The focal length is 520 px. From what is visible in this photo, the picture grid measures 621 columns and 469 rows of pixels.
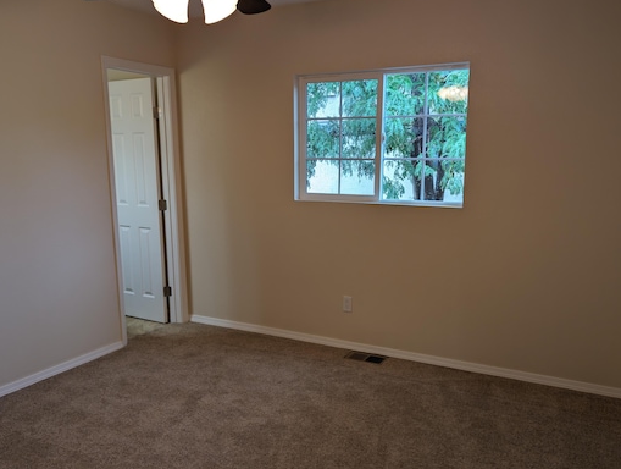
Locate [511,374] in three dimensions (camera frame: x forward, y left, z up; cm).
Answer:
(331, -130, -90)

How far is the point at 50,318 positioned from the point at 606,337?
3.47 m

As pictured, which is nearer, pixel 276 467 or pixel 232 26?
pixel 276 467

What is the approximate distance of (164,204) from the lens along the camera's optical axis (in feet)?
14.2

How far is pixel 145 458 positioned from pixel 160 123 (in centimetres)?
272

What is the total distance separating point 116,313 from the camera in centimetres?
384

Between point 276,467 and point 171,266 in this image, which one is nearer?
point 276,467

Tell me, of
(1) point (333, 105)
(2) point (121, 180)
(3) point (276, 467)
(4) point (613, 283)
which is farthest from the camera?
(2) point (121, 180)

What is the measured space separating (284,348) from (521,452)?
6.08ft

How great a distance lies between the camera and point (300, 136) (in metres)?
3.88

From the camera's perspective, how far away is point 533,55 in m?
3.05

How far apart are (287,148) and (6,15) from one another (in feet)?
6.21

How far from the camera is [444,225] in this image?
11.1 feet

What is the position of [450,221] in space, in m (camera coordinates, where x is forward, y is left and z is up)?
(3.38, -0.91, 0.08)

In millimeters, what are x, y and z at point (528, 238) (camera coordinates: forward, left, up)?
(3163, -1327, -28)

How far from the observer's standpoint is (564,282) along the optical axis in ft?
10.2

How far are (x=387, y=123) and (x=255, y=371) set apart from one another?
1.91 m

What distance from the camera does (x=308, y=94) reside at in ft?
12.6

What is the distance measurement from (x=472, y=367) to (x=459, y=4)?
7.50ft

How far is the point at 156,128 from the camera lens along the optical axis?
424cm

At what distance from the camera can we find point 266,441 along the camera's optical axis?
8.37 feet

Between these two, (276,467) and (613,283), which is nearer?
(276,467)

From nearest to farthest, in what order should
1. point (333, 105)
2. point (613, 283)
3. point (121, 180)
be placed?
point (613, 283) < point (333, 105) < point (121, 180)
